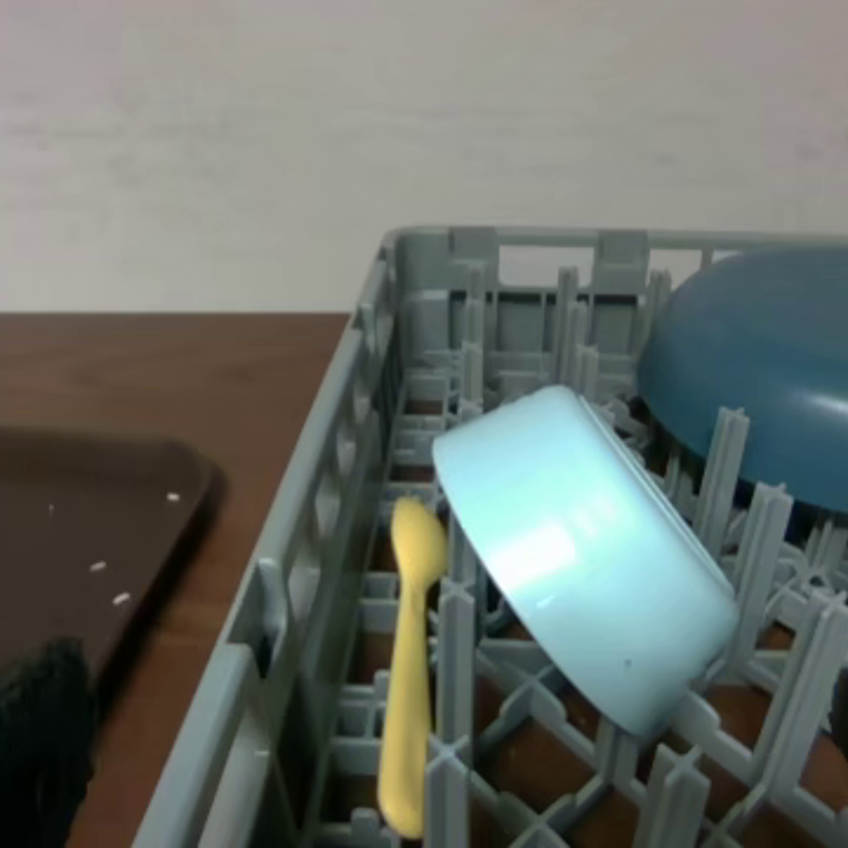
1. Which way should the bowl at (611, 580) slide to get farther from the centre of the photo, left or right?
right
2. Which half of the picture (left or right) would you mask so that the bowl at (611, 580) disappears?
right
